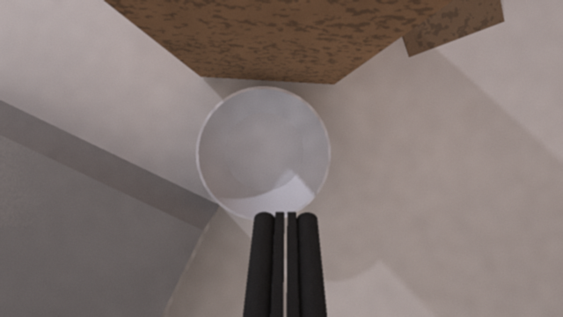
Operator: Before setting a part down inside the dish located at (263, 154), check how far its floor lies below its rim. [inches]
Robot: approximately 0.8 inches
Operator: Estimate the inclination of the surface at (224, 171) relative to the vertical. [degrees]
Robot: approximately 31°
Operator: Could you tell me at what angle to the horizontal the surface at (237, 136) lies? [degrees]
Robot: approximately 0°
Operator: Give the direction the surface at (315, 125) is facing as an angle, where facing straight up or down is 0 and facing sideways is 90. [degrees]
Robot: approximately 71°
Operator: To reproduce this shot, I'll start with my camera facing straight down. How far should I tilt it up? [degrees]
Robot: approximately 5°
